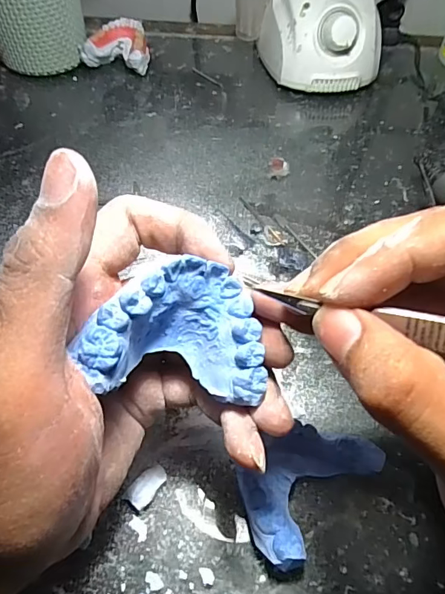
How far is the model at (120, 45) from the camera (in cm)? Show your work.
Opposite edges: (79, 50), (149, 50)
True size ≈ 7.0 cm
Size in pixels = 149 - 79 = 70 px
Focal length ≈ 440 px
Distance = focal length · true size / size in pixels = 440 · 7.0 / 70 = 44.0 cm
